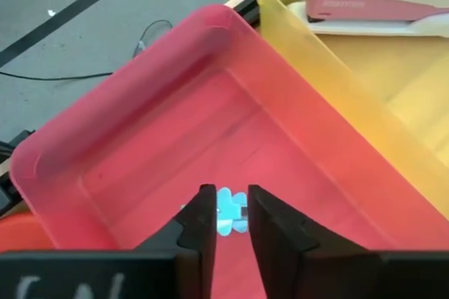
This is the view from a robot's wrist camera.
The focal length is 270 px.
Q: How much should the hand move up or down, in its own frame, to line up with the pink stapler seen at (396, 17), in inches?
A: It's 3.4 inches up in the gripper's frame.
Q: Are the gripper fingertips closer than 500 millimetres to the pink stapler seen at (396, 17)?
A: Yes
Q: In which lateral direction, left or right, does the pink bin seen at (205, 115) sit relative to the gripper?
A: Pretty sure it's left.
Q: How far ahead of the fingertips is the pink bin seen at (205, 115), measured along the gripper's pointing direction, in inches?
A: About 5.5 inches, forward only.
